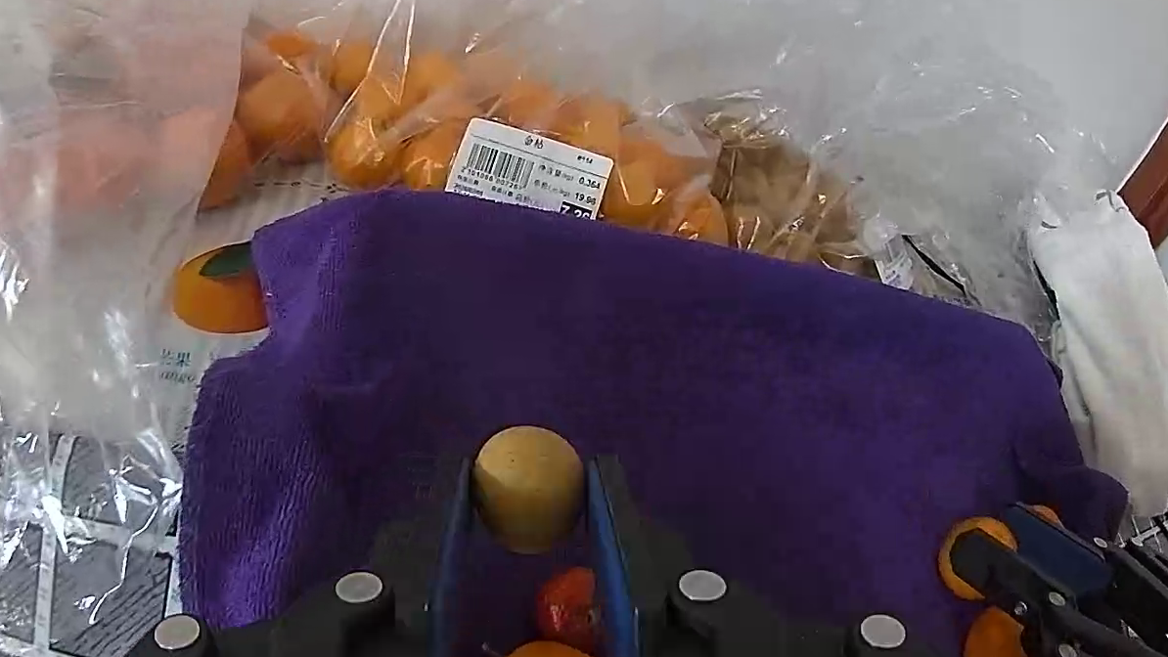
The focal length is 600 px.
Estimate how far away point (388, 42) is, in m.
0.211
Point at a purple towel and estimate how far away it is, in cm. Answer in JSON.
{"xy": [810, 424], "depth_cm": 20.4}
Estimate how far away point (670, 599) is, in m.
0.073
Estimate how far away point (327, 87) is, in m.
0.221
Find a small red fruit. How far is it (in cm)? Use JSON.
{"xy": [565, 605], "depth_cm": 13.2}
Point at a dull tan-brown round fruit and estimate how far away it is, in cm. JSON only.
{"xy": [527, 472], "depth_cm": 11.1}
